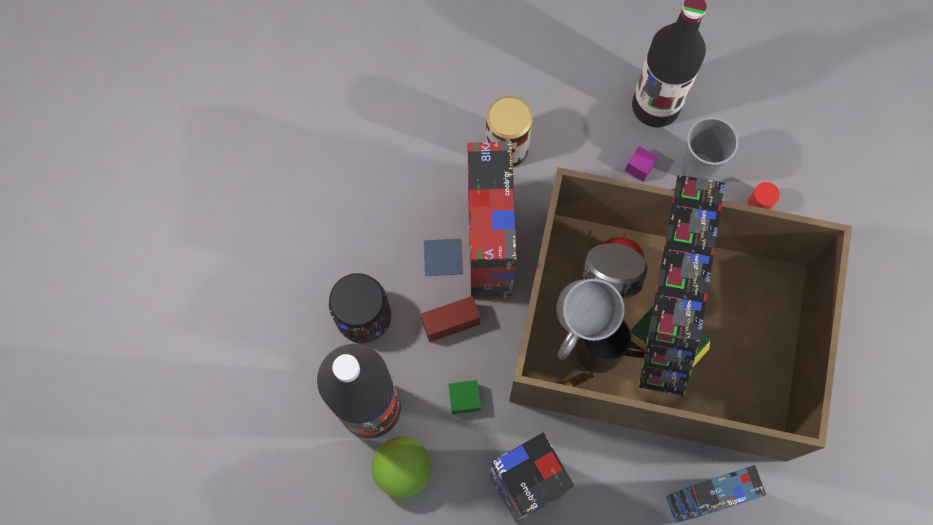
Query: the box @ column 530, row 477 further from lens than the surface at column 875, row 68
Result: No
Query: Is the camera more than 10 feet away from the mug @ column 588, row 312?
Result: No
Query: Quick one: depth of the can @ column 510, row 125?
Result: 5.0 feet
